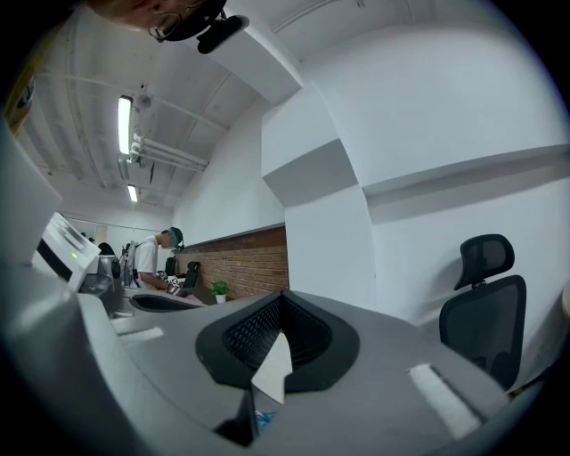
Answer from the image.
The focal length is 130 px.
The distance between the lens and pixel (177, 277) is 238 centimetres.
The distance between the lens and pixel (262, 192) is 99 centimetres.
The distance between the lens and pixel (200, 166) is 214 centimetres.
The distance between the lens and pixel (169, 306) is 11 centimetres.
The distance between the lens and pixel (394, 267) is 52 centimetres.
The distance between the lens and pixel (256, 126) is 120 centimetres.
